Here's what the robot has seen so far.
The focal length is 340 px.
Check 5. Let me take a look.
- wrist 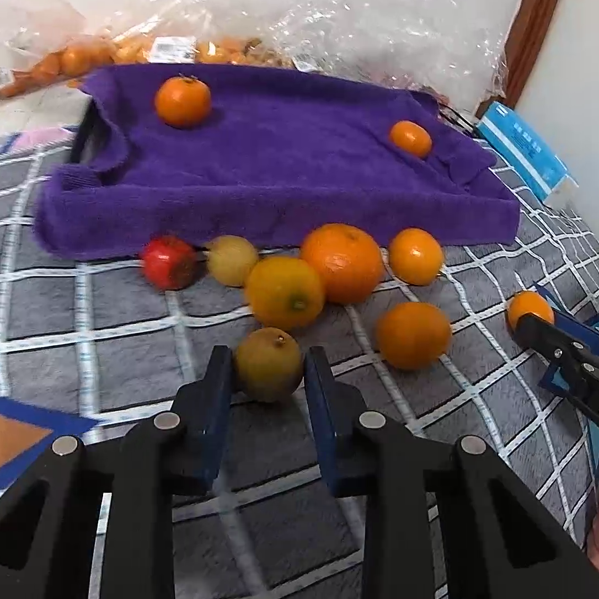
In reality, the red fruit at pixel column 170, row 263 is 27 mm wide.
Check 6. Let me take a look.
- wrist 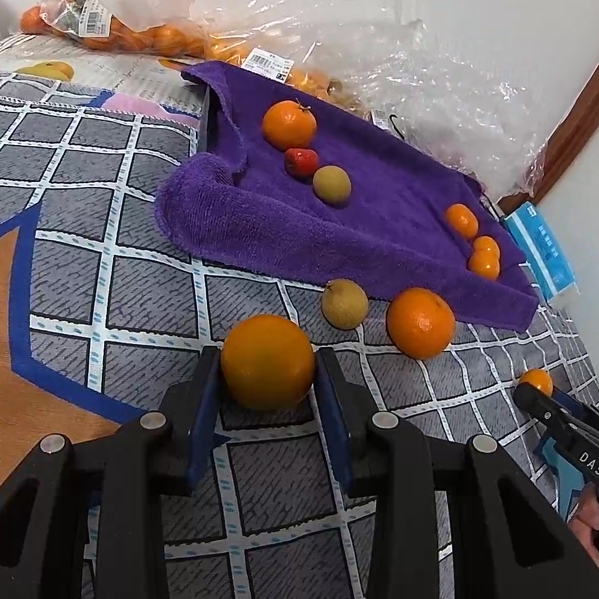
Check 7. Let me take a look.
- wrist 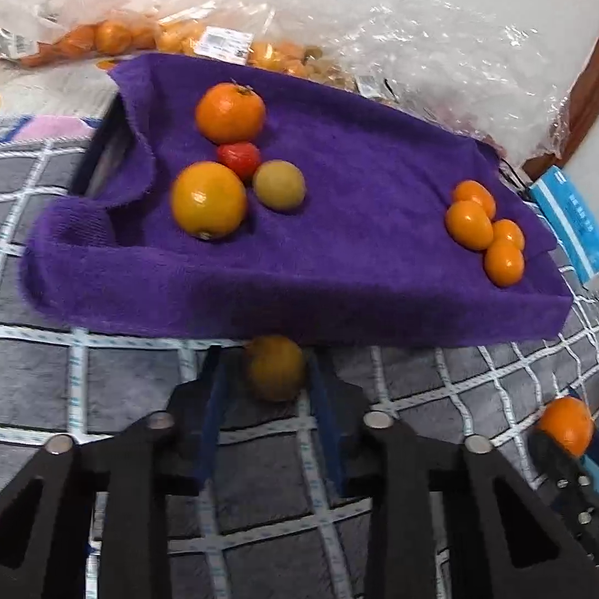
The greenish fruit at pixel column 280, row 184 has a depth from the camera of 167 mm.
